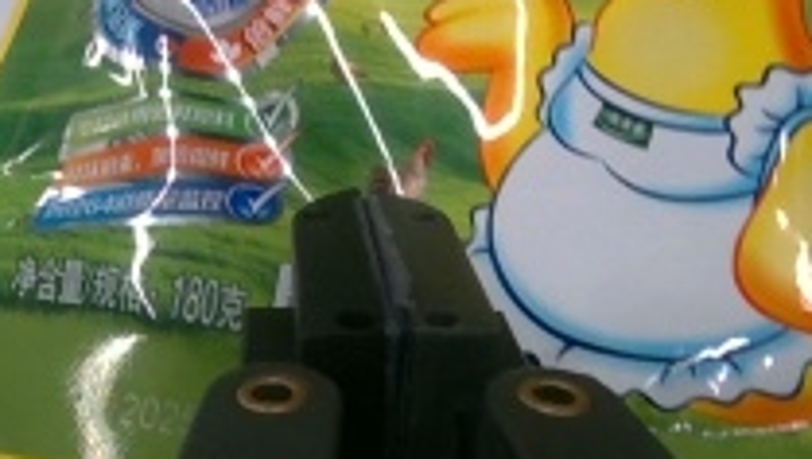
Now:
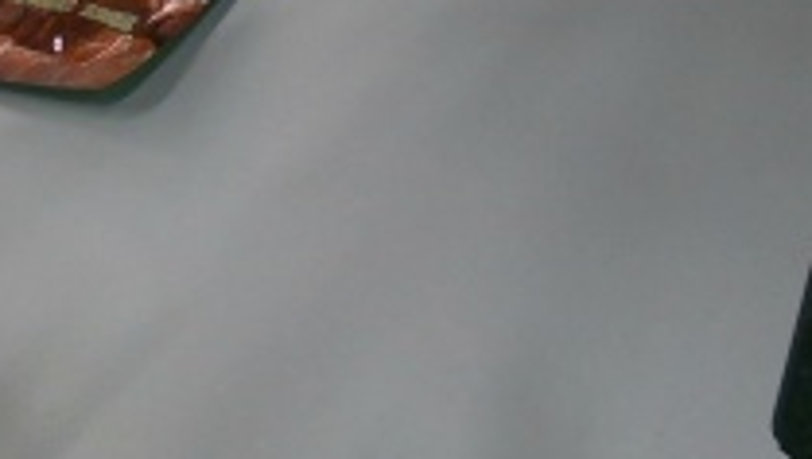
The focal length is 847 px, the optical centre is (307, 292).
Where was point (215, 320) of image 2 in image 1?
out of view
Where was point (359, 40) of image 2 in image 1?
out of view
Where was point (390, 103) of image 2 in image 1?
hidden
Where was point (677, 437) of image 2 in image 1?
out of view
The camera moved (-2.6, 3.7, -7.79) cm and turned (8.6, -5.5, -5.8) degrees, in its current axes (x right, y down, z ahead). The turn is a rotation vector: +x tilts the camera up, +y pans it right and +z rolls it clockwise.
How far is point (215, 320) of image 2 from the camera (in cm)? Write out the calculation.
Match in image 1: out of view, so can't triangulate
Estimated depth ≈ 19.0 cm
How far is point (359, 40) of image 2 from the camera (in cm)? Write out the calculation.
Match in image 1: out of view, so can't triangulate
Estimated depth ≈ 25.6 cm
